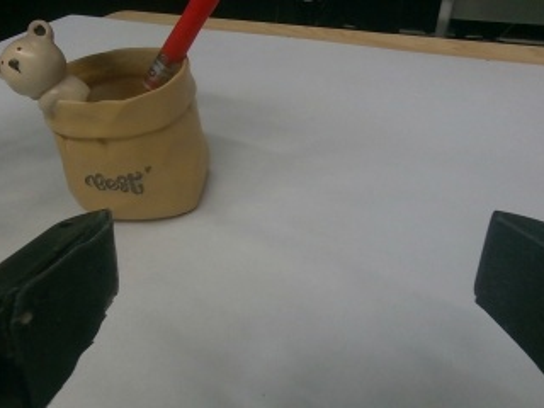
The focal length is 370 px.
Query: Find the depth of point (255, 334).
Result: Close to 15.8 cm.
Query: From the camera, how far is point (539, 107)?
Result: About 26.8 cm from the camera.
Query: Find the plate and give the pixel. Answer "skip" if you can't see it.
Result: skip
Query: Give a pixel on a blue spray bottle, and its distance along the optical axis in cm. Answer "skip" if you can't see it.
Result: skip
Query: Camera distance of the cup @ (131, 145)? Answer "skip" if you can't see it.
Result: The cup @ (131, 145) sits about 17.5 cm away.
